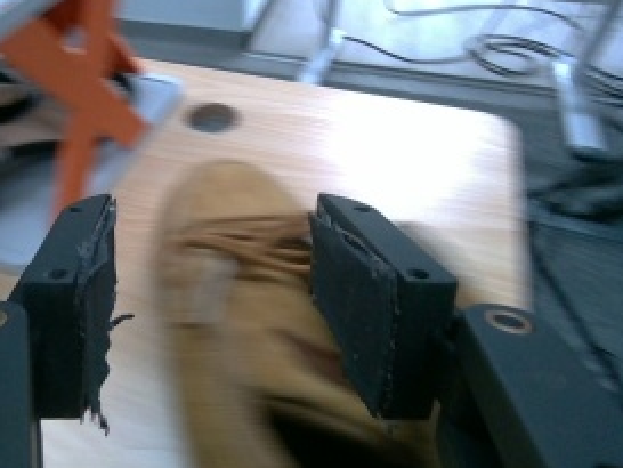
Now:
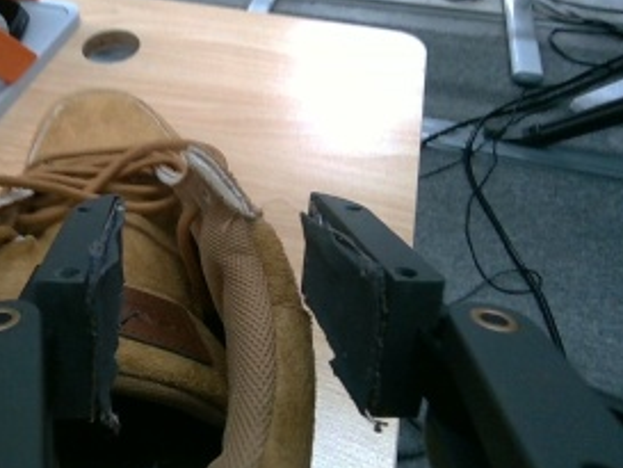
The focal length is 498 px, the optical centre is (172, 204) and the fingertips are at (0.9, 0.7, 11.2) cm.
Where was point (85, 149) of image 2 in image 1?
[231, 215]
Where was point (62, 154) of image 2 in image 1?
[212, 218]
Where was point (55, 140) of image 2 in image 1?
[200, 205]
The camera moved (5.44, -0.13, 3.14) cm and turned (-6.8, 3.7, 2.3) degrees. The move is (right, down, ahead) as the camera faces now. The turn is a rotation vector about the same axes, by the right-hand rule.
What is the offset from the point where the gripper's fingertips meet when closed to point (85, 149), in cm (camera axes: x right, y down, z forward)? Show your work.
Same point in image 1: (231, 215)
Lens distortion: small
With the camera's turn undone = (231, 215) rotated by (6.8, -3.7, -2.3) degrees = (198, 154)
Disparity in x = 198 - 85 = 113 px
Pixels from centre = 198 - 172 = 26 px
Depth = (focal length · move right - pixels from centre · move ahead) / disparity = (498 · 5.44 - 26 · 3.14) / 113 = (2709.12 - 81.64) / 113 = 2627.48 / 113 = 23.3 cm
Right of the camera = (x - centre x) · depth / focal length = (85 - 172) · 23.3 / 498 = -4.1 cm
Down from the camera = (y - centre y) · depth / focal length = (149 - 204) · 23.3 / 498 = -2.6 cm
From the fingertips = (right, down, depth) - fingertips = (-4.1, -2.6, 23.3) - (0.9, 0.7, 11.2) = (-5.0, -3.3, 12.1) cm
If I closed now, would that point be between the fingertips? no
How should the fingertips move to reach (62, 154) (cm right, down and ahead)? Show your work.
Same point in image 1: (212, 218)
Lens distortion: small
With the camera's turn undone = (212, 218) rotated by (6.8, -3.7, -2.3) degrees = (179, 158)
Disparity in x = 179 - 62 = 117 px
Pixels from centre = 179 - 172 = 7 px
Depth = (focal length · move right - pixels from centre · move ahead) / disparity = (498 · 5.44 - 7 · 3.14) / 117 = (2709.12 - 21.98) / 117 = 2687.14 / 117 = 23.0 cm
Right of the camera = (x - centre x) · depth / focal length = (62 - 172) · 23.0 / 498 = -5.1 cm
Down from the camera = (y - centre y) · depth / focal length = (154 - 204) · 23.0 / 498 = -2.3 cm
From the fingertips = (right, down, depth) - fingertips = (-5.1, -2.3, 23.0) - (0.9, 0.7, 11.2) = (-6.0, -3.0, 11.8) cm
If I closed now, would that point be between the fingertips? no
